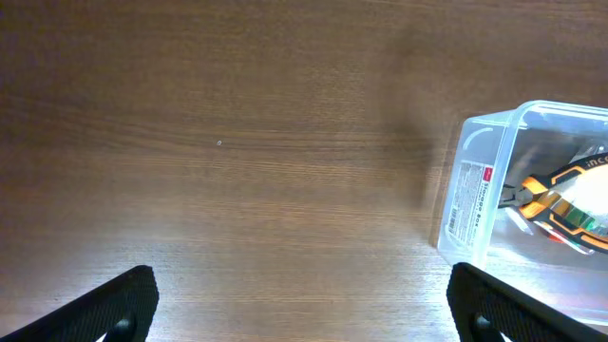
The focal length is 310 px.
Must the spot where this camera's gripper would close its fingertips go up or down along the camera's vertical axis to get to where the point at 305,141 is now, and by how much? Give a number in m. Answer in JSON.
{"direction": "up", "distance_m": 0.068}

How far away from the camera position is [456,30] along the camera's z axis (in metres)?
0.334

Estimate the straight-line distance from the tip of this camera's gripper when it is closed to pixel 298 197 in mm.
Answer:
260

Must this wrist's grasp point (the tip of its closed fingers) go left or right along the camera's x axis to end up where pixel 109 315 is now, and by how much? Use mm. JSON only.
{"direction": "left", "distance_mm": 46}

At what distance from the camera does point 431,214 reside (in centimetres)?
36.1

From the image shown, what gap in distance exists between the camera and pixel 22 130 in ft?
1.109

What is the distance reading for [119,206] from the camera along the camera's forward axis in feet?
1.153

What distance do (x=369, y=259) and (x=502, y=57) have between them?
273 mm

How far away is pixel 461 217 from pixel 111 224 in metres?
0.384

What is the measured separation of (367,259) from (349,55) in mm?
235

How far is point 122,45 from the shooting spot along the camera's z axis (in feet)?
1.079

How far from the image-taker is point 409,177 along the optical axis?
354 mm

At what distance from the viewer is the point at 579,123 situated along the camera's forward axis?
302 millimetres

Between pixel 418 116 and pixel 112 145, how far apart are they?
34.4 centimetres

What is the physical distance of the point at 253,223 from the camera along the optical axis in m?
0.358

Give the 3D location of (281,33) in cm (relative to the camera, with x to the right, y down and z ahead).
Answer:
(-2.6, -14.9, 33.1)

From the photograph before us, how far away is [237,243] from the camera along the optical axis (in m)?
0.361

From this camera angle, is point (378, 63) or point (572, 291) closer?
point (378, 63)

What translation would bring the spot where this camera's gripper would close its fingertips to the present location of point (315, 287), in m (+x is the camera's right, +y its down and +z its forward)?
(0.013, 0.105, 0.275)

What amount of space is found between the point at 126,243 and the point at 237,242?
5.11 inches

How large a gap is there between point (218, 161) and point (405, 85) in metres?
0.225

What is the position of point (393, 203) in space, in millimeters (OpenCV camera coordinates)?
(102, 37, 358)

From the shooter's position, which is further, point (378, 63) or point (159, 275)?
point (159, 275)

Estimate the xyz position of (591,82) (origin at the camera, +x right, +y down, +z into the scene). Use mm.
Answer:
(322, -101, 344)

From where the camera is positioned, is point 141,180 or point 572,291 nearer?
point 141,180
